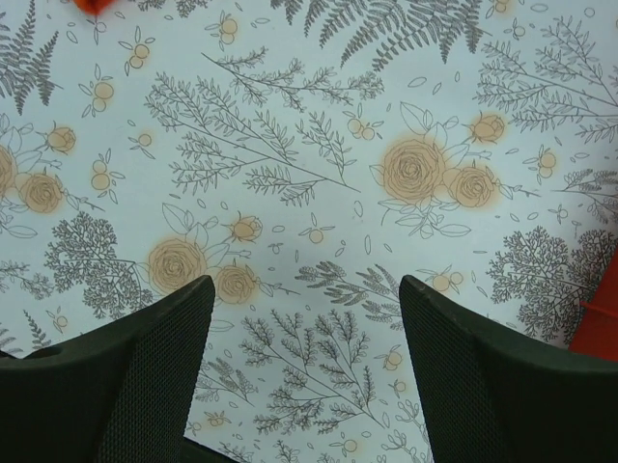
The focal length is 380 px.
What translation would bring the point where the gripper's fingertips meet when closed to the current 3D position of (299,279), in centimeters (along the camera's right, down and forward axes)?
(-0.5, 1.0, 10.7)

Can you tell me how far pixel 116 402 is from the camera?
7.6 cm

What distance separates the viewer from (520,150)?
247mm

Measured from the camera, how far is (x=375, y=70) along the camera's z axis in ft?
0.81

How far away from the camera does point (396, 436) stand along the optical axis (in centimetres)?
26.1

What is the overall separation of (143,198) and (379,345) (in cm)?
18.9

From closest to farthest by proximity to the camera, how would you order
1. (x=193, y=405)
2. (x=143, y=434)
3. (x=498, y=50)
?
(x=143, y=434)
(x=498, y=50)
(x=193, y=405)

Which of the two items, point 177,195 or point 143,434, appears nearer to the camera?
point 143,434

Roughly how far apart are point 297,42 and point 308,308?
0.577 feet

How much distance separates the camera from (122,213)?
257mm

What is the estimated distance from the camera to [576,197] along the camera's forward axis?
24.8 cm

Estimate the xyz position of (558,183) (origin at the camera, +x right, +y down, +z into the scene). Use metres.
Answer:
(0.164, -0.034, 0.247)

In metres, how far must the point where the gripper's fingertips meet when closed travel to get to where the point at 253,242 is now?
0.11

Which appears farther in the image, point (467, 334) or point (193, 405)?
point (193, 405)

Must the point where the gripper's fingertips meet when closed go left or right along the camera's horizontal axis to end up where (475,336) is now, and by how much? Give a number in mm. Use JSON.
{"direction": "right", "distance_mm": 40}

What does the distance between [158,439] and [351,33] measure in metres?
0.25

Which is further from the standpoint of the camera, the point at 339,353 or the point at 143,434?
the point at 339,353

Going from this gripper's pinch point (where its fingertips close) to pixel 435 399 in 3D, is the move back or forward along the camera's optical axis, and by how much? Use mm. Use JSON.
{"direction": "back", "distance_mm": 41}

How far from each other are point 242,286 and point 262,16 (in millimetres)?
179

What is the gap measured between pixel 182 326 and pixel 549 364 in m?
0.09

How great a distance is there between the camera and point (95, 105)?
0.25 m

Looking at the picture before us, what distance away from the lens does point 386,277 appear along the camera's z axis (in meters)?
0.26

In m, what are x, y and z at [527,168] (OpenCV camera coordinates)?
(0.144, -0.044, 0.247)

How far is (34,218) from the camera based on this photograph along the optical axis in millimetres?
259

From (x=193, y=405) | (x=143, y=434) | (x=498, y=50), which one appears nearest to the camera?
(x=143, y=434)

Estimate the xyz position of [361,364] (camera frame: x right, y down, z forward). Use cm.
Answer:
(3.6, 8.8, 25.9)

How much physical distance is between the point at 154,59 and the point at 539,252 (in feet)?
0.94
